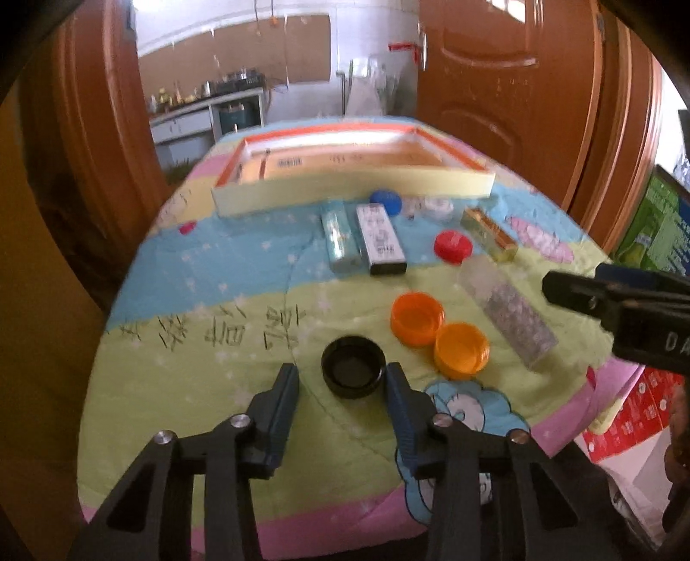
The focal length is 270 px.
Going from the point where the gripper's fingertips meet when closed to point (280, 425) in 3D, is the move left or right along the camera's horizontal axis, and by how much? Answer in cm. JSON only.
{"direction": "left", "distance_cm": 2.2}

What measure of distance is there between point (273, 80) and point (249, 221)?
2.051 meters

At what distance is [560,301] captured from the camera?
101 mm

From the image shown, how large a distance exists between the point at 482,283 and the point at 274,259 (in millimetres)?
144

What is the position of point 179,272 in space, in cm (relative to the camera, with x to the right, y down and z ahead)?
(-12.7, -2.2, 17.6)

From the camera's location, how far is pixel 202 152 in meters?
1.557

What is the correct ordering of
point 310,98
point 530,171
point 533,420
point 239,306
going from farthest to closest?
1. point 310,98
2. point 530,171
3. point 239,306
4. point 533,420

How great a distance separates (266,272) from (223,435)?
126 mm

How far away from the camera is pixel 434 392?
0.396 ft

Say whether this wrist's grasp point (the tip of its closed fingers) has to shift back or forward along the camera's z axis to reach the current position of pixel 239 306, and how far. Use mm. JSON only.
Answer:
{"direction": "forward", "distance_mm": 25}

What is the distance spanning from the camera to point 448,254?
0.590 feet

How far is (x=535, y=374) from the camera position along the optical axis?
0.395 feet

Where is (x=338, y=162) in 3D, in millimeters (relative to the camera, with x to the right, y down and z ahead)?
(-5, -181, 309)

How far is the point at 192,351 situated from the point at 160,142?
6.333 ft

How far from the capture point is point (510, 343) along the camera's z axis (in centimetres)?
13.5

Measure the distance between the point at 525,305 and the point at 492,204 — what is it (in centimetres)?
17.3

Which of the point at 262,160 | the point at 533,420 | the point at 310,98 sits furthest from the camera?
the point at 310,98

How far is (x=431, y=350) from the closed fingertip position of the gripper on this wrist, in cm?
4.9

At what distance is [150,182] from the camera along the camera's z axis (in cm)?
23.2

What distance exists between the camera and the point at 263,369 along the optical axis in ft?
0.423

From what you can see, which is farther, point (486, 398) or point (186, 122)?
point (186, 122)

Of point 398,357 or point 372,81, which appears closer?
point 398,357

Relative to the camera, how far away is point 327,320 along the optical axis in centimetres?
15.0

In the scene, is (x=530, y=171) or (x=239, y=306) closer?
(x=239, y=306)

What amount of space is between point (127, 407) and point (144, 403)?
0.014 metres

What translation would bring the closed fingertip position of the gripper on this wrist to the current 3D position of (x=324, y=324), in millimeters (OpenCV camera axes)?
(-10, -22, 18)

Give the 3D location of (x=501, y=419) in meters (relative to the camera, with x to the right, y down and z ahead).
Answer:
(0.080, 0.059, 0.107)
